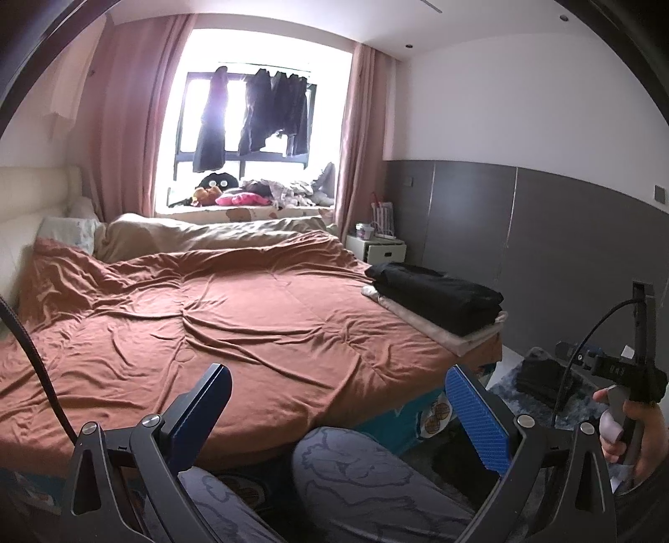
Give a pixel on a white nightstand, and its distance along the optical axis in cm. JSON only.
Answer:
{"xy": [383, 251], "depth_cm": 197.9}

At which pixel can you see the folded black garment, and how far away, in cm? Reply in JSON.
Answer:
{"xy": [437, 295], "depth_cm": 64.5}

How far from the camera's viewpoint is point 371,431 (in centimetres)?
47.5

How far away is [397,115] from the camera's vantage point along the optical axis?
190.9 cm

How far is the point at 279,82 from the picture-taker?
167.9cm

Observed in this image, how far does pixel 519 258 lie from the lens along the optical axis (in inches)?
49.49

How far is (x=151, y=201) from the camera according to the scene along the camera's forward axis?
4.437 ft

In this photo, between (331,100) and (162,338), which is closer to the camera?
(162,338)

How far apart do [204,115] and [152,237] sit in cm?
129.9

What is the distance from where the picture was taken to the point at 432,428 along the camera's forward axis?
1.889 feet

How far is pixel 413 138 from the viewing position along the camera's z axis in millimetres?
1826

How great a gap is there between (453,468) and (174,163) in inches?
116.82

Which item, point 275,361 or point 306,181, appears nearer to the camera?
point 275,361

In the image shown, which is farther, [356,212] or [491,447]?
[356,212]

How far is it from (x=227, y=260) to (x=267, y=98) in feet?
5.42

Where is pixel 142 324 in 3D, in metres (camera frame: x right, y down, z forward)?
(-0.561, 0.110, 0.591)

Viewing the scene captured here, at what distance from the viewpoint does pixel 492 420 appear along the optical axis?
71mm

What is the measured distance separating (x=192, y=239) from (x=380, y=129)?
1774mm

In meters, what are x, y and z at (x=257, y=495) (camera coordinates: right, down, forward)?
(-0.141, 0.382, 0.338)
